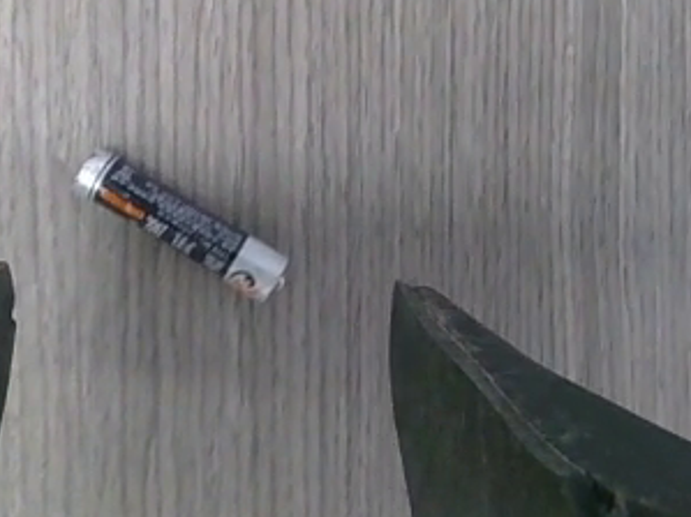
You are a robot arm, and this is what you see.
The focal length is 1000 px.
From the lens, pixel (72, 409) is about 19.3cm away.
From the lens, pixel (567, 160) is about 19.8cm away.
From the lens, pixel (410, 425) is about 13.5cm away.
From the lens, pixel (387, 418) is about 19.9cm away.
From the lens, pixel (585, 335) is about 20.1cm away.
